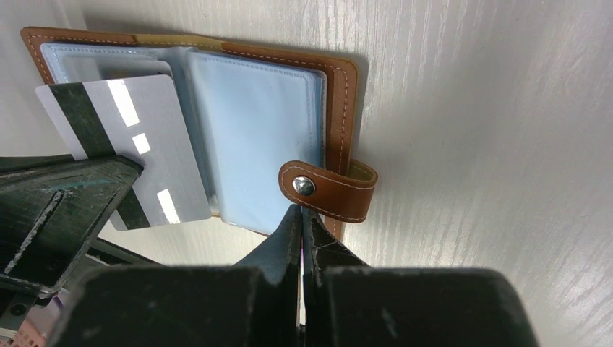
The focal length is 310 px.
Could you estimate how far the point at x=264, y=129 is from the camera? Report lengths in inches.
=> 5.3 in.
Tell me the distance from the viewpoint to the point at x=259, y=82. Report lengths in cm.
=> It's 12.3 cm away.
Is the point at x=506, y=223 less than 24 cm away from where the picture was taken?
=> Yes.
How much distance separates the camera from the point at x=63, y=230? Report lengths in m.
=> That's 0.153 m.
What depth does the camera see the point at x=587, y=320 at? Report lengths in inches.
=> Depth: 5.0 in.
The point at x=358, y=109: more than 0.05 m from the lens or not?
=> Yes.
